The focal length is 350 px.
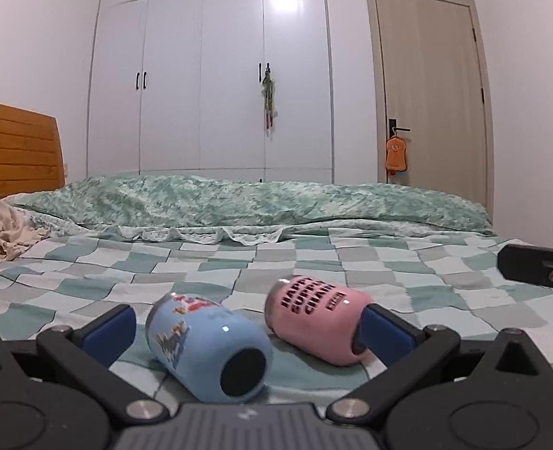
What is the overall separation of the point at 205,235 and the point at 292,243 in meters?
0.254

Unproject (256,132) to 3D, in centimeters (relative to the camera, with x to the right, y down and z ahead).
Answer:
(-12.7, -61.1, 227.2)

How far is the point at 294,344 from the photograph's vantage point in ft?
1.253

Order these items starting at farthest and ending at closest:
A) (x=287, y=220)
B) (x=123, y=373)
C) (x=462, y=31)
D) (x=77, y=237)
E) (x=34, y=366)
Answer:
(x=462, y=31), (x=287, y=220), (x=77, y=237), (x=123, y=373), (x=34, y=366)

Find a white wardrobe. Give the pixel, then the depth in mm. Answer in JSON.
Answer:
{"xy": [214, 60], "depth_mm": 2218}

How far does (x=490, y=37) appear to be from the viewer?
207.3 cm

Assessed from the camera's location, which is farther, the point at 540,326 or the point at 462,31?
the point at 462,31

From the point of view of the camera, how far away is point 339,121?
2.253 m

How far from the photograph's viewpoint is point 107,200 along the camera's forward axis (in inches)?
46.45

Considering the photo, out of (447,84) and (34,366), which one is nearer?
(34,366)

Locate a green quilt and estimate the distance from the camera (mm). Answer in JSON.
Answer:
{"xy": [251, 203], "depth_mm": 1178}

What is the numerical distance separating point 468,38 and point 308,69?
1.336 meters

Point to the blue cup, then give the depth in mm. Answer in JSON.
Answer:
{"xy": [203, 350], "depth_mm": 262}

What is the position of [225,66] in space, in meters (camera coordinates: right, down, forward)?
(-0.332, -1.077, 2.223)

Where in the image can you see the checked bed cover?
(298, 254)

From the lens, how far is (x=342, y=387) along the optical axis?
0.990ft

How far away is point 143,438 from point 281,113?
2336 millimetres

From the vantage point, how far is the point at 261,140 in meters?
2.278

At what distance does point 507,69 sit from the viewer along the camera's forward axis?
1945mm

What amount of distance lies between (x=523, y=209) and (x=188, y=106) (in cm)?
238.8

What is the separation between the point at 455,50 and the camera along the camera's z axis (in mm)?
2161

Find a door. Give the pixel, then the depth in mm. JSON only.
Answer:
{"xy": [430, 89], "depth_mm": 2208}
